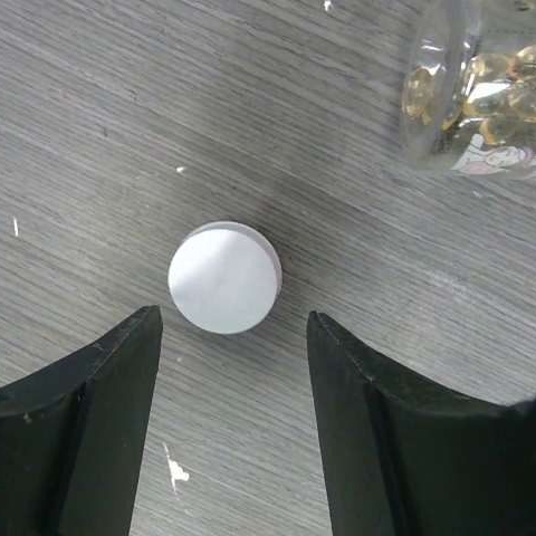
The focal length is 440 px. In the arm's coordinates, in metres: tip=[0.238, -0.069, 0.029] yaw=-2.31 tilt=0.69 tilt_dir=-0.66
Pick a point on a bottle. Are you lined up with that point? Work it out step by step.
Bottle: at (499, 95)
Where the gripper would land, going straight down: (232, 316)
Offset right in the picture ≈ 0.063 m
Offset up in the picture ≈ 0.067 m
Picture right, in the arm's axes = (cos(yaw), sin(yaw)) = (cos(-2.31), sin(-2.31)) = (-0.674, -0.739)
Picture up, in the arm's axes = (-sin(yaw), cos(yaw)) = (0.739, -0.674)
Move = offset right × picture right + offset up × picture up = 0.063 × (-0.674, -0.739) + 0.067 × (0.739, -0.674) = (0.007, -0.092) m
New position = tip + move = (0.238, -0.069) + (0.007, -0.092) = (0.245, -0.161) m
Length of the move = √(0.007² + (-0.092)²) = 0.092 m
Lined up (within 0.02 m)? 0.092 ≥ 0.02, so no
